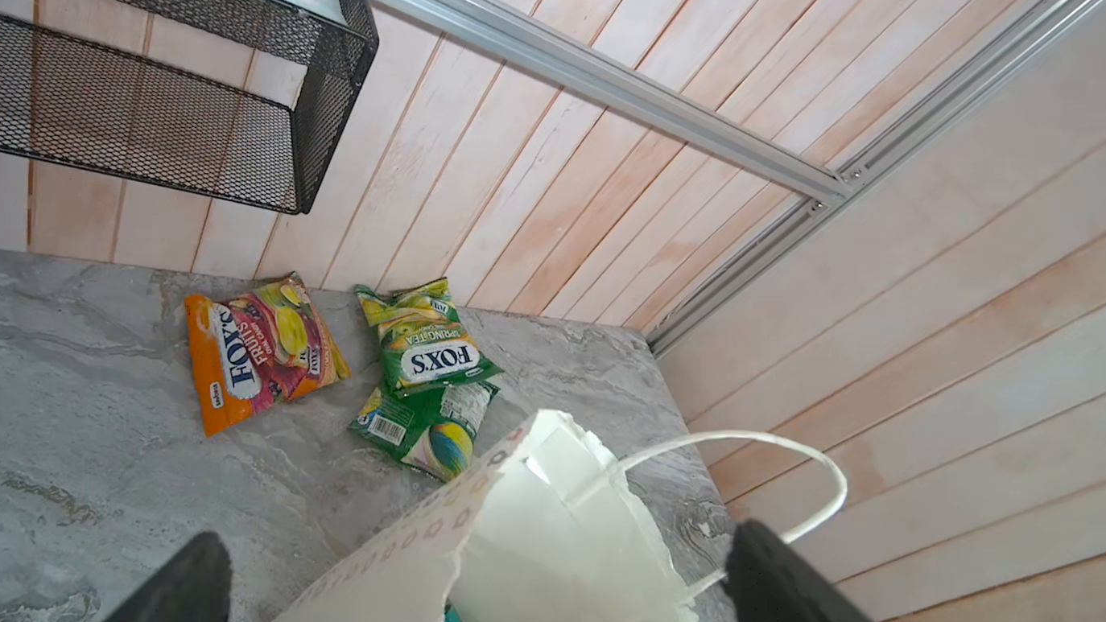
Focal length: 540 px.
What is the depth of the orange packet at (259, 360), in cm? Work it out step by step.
Real size ≈ 10.7 cm
Opposite edges: (233, 299), (277, 401)
Size in pixels = √((277 − 233)² + (401 − 299)²) = 111 px
Depth = focal length × real size ÷ size in pixels = 540 × 10.7 ÷ 111 = 52.1 cm
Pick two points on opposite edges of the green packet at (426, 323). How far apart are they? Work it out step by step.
Real size ≈ 13.0 cm
Opposite edges: (416, 287), (444, 386)
Size in pixels = √((444 − 416)² + (386 − 287)²) = 103 px
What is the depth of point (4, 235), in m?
0.490
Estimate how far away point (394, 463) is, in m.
0.572
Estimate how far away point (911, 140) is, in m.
0.716
